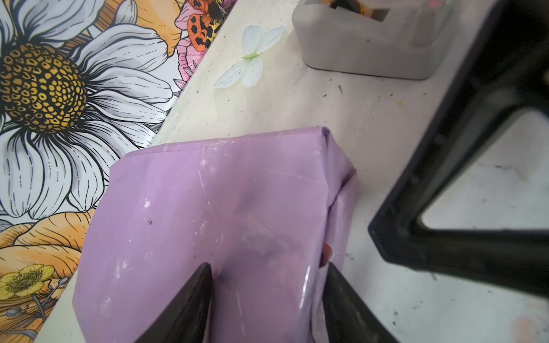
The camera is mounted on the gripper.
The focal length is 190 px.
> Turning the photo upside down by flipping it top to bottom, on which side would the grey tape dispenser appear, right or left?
right
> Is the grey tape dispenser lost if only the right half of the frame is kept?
no
